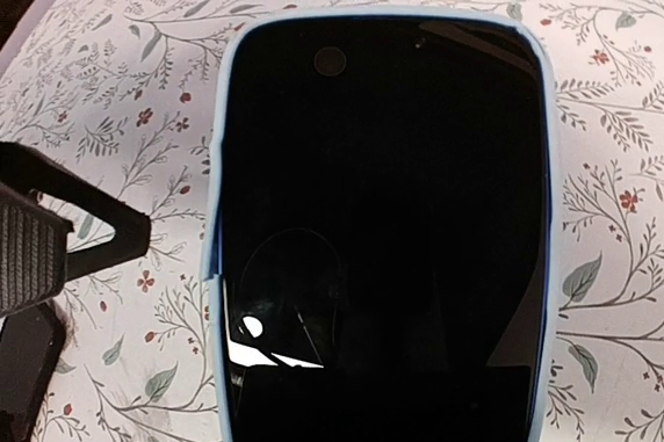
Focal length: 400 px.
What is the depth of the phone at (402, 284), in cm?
8.6
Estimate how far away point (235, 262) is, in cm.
8.0
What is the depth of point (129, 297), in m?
0.225
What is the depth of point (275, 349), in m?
0.082
